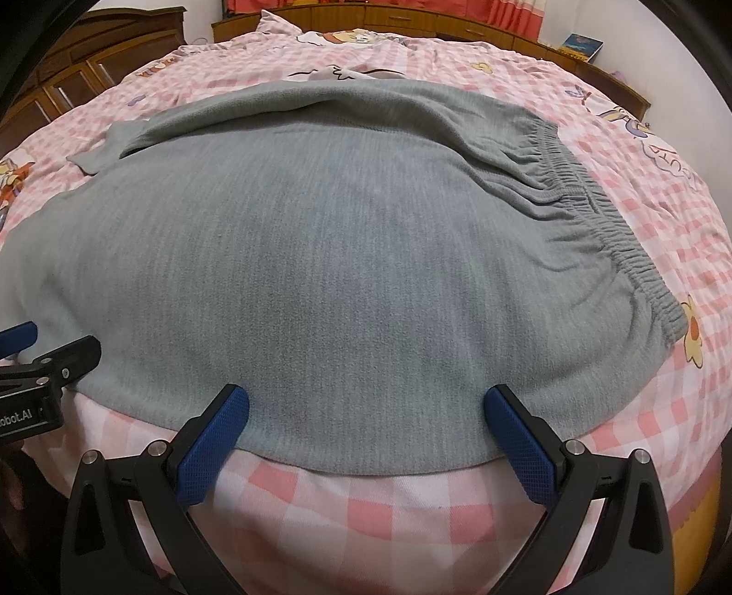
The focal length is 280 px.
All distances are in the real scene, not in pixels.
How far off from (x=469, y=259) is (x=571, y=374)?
70 millimetres

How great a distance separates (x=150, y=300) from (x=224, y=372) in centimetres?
4.9

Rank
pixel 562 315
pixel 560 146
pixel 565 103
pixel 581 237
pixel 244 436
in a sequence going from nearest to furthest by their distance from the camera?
pixel 244 436
pixel 562 315
pixel 581 237
pixel 560 146
pixel 565 103

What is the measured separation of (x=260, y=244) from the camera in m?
0.104

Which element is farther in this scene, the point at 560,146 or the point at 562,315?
the point at 560,146

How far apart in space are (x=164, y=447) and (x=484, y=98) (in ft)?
1.261

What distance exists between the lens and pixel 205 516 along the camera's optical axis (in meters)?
0.064

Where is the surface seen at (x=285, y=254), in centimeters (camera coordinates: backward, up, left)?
(-10.3, 1.6, 3.0)

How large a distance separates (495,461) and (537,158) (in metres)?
0.242

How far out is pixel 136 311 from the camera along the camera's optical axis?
9.6 cm

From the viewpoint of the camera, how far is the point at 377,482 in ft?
0.272

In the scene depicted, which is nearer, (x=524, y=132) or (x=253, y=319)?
(x=253, y=319)

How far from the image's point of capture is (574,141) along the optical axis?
239mm

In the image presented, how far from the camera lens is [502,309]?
0.343 ft

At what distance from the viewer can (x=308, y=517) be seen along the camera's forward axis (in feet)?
0.229

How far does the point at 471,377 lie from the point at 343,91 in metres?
0.176

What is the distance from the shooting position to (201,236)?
4.12 inches

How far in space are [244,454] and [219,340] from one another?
4.4cm

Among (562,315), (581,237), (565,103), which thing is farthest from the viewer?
(565,103)

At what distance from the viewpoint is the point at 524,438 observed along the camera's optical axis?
0.227ft

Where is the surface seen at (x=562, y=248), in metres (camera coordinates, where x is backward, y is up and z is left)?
(-0.137, 0.030, -0.116)

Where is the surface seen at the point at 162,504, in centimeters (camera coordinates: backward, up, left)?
(-3.8, -4.7, 4.7)

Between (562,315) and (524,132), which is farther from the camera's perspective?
(524,132)
